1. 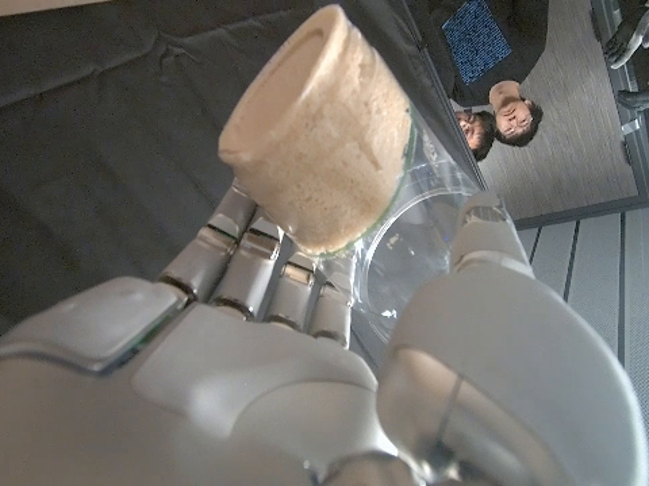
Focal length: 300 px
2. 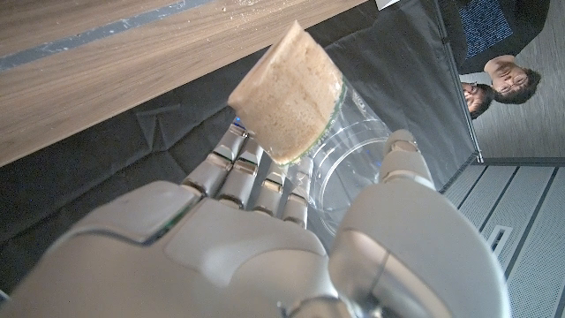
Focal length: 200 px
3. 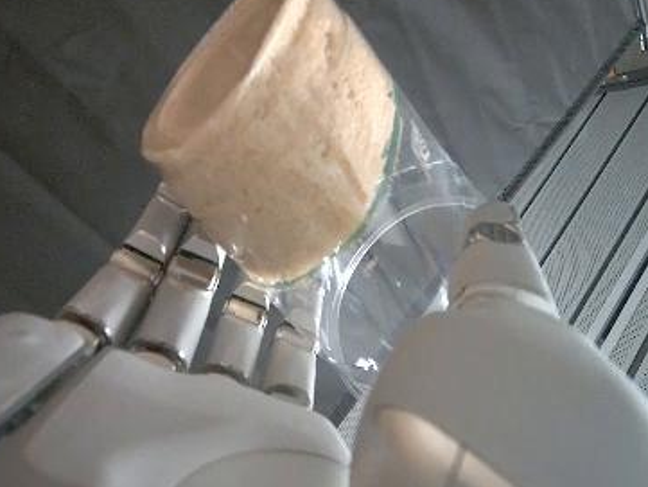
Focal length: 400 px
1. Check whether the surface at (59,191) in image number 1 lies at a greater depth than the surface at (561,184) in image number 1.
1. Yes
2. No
2
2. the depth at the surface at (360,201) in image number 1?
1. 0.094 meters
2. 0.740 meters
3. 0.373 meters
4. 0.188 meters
1
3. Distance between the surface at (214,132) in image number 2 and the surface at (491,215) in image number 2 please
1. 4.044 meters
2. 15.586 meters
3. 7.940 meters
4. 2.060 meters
4
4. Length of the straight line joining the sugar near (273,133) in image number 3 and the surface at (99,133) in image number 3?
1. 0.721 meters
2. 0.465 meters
2
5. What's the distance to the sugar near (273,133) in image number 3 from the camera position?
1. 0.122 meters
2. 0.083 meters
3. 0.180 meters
2
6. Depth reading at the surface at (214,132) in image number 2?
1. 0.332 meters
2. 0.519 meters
2
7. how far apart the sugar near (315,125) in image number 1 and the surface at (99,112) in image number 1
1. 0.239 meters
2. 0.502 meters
2
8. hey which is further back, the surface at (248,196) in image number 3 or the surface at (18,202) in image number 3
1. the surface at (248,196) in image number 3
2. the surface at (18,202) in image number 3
2
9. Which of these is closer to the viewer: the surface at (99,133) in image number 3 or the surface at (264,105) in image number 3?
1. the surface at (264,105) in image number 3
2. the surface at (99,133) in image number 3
1
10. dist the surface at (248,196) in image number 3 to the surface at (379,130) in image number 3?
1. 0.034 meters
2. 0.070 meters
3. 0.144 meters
1
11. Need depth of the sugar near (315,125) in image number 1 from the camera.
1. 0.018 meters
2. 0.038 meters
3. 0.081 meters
3
